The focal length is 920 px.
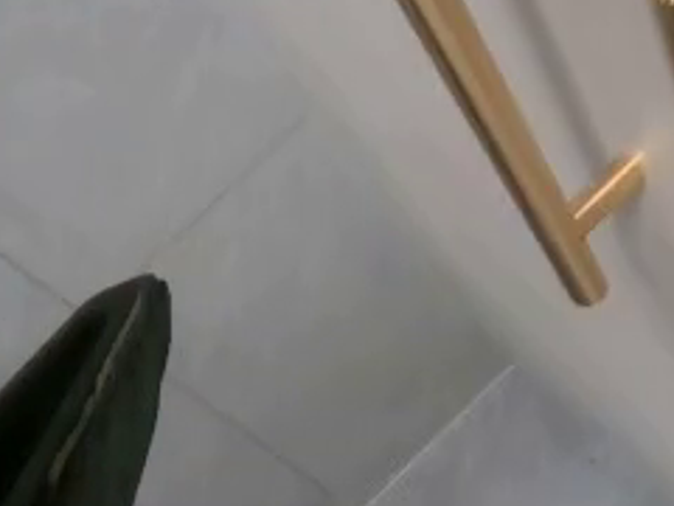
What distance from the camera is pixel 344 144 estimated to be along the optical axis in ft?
2.246

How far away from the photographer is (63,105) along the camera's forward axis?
0.579m

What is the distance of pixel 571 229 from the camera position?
23.2 cm

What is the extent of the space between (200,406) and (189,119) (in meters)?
0.246

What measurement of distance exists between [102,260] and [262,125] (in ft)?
0.457

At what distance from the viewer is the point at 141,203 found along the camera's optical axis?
635 millimetres

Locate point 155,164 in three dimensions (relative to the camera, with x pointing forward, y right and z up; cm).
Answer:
(62.6, -11.4, 5.6)

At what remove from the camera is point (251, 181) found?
0.666 m

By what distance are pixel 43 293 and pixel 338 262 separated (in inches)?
8.72

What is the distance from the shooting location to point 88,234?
0.628m

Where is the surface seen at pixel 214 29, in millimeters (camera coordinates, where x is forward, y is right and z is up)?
(599, -73, 136)

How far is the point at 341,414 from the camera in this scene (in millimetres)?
838

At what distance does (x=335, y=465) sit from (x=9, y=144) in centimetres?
43.5

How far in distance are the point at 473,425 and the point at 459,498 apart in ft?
0.253

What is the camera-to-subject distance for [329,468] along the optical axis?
2.840 ft

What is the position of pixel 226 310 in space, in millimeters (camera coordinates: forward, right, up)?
(715, -81, -45)

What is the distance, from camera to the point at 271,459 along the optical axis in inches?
32.30
